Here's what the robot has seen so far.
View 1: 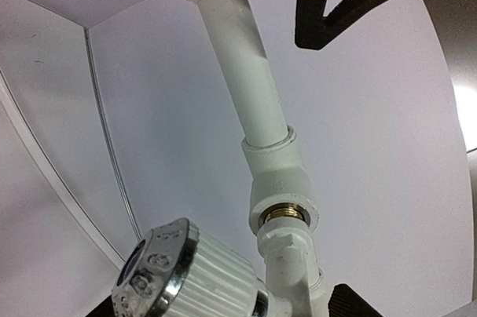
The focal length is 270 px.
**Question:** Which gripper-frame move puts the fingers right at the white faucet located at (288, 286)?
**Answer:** 1.9cm to the right, 0.2cm up, 0.5cm forward.

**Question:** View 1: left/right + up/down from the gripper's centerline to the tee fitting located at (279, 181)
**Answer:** 2.3cm to the right, 1.5cm up.

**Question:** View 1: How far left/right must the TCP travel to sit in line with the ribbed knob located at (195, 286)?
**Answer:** 1.1cm to the left.

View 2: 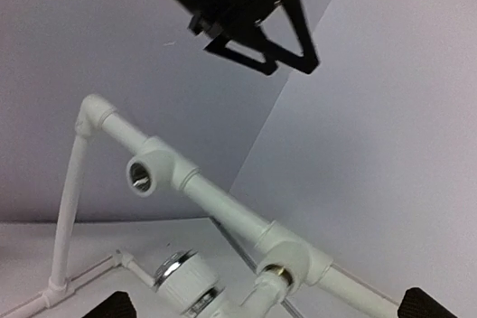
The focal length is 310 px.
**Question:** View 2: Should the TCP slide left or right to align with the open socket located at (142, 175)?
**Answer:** Left.

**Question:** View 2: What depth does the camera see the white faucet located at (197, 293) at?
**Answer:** 16.5cm.

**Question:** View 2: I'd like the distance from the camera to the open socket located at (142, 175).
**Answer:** 27.0cm.

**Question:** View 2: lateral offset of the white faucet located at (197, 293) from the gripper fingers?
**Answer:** 4.3cm to the left.

